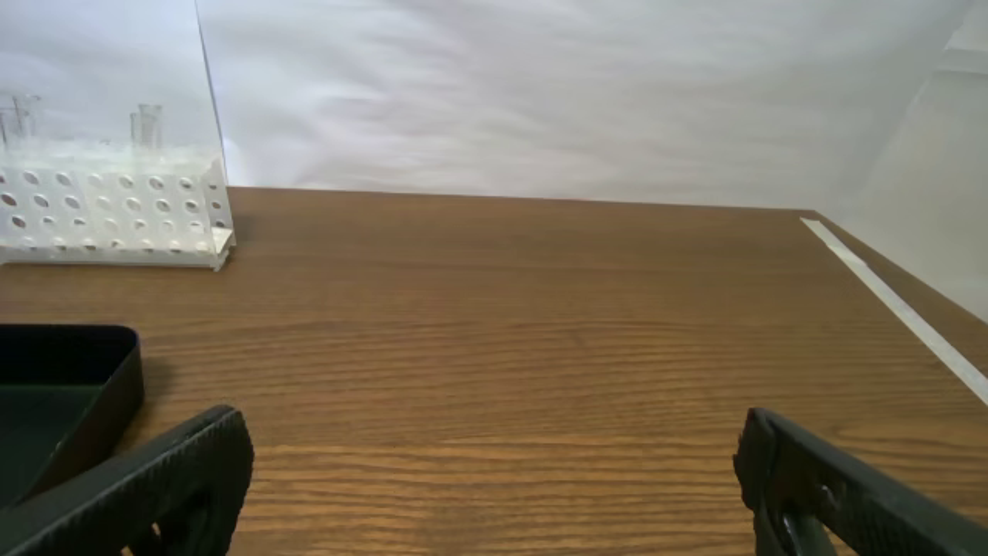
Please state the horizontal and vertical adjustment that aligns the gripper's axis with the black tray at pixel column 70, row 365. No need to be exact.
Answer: Left by 27 centimetres; down by 12 centimetres.
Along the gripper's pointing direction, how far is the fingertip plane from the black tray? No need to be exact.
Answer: 17 centimetres.
